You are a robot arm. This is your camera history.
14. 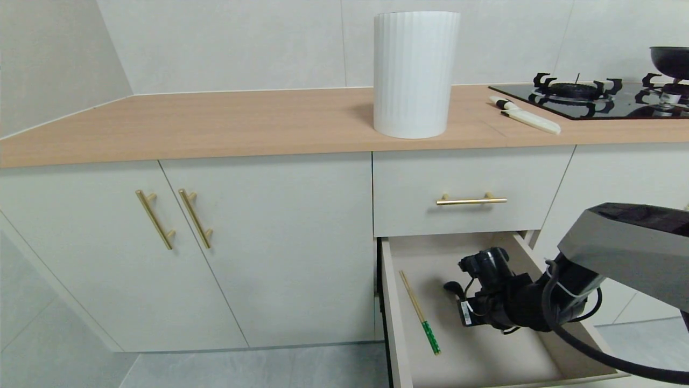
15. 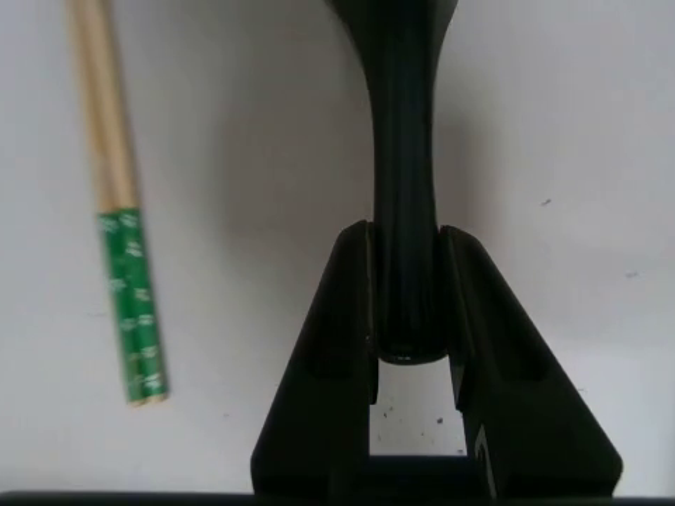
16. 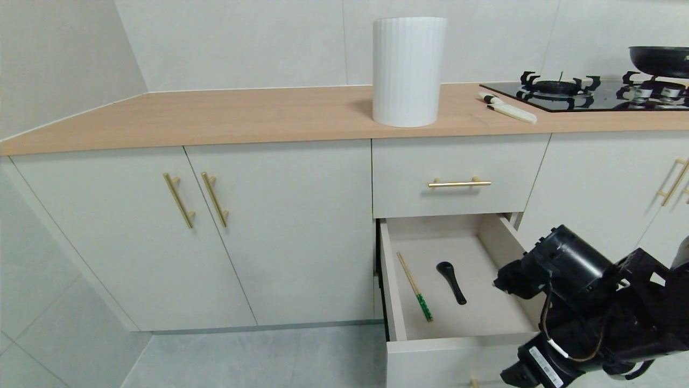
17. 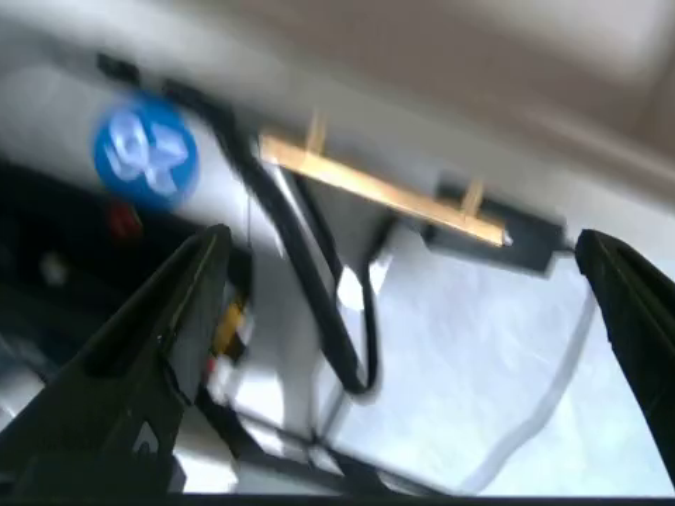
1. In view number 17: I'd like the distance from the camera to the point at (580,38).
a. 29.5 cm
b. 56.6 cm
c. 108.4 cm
a.
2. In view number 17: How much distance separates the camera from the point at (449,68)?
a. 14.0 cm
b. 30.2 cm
b.
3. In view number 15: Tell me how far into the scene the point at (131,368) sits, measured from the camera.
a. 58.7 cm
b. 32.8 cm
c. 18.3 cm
c.
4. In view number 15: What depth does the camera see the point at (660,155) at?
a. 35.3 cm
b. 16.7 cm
b.
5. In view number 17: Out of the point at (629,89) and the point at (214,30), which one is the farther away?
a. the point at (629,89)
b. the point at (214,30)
a.
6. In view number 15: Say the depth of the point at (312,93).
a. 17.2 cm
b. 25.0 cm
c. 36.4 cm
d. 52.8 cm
a.
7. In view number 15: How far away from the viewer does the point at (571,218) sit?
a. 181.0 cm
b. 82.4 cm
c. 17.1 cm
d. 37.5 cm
c.
